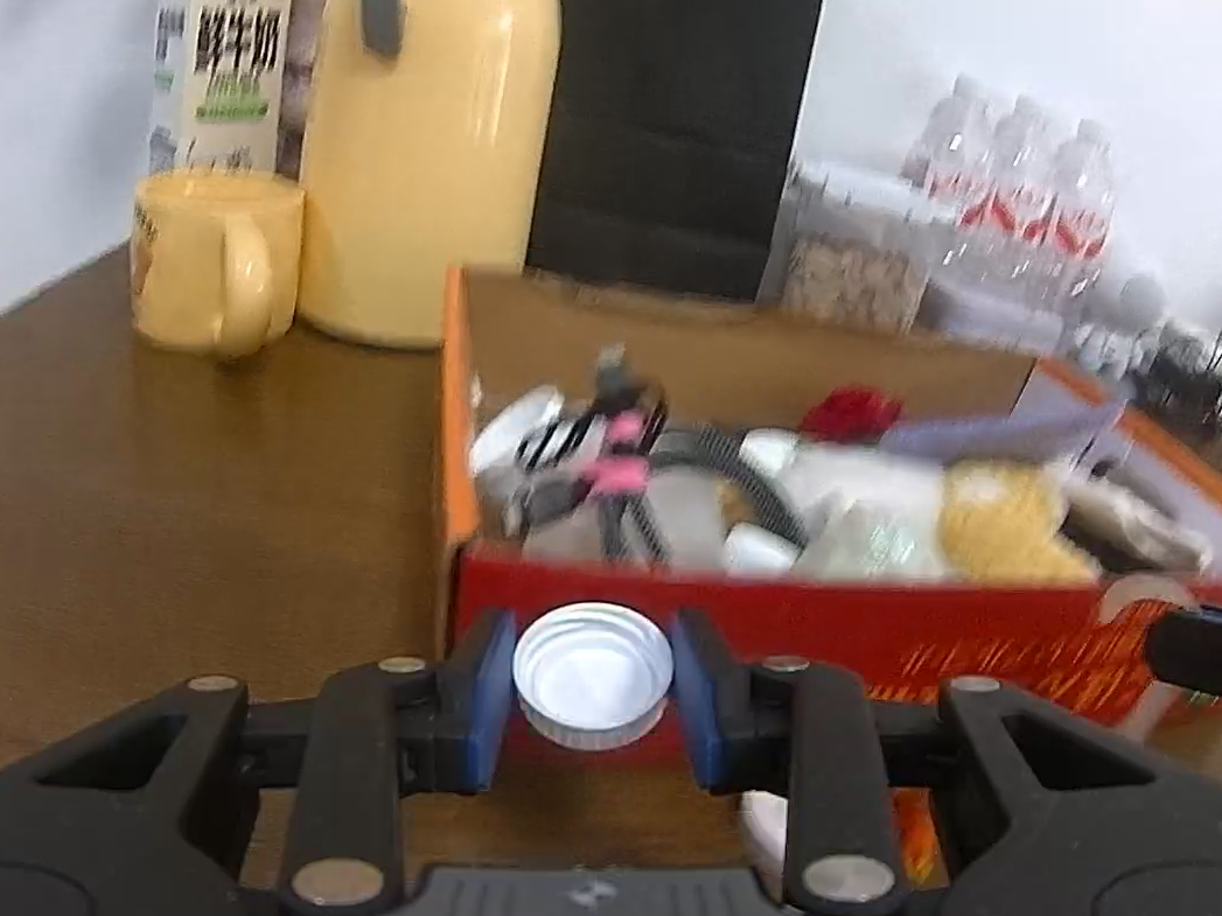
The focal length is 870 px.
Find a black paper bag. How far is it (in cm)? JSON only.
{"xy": [685, 64], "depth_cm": 55.6}
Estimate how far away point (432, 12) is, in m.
0.403
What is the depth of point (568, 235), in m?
0.599
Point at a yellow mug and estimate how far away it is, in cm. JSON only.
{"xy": [210, 265], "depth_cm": 39.7}
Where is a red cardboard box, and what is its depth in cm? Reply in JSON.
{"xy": [835, 638], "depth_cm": 20.7}
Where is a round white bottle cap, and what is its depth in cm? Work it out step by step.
Location: (593, 689)
Opposite edges: (592, 603), (592, 752)
Span in pixels = 752 - 603 = 149 px
Actual span ≈ 2.4 cm
Depth = focal length * actual span / span in pixels = 870 * 2.4 / 149 = 14.0 cm
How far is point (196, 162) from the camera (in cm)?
50.1
